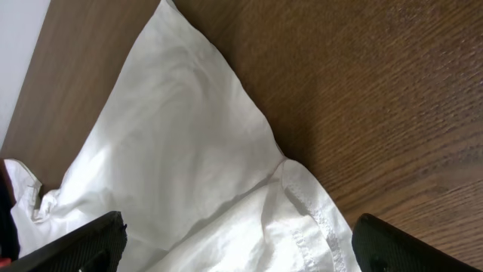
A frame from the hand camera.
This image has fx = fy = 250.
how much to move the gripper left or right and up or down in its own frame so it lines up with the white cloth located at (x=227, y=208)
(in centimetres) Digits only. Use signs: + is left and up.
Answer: 1.0, -6.8
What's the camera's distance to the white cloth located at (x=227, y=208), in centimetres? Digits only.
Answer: 20.2
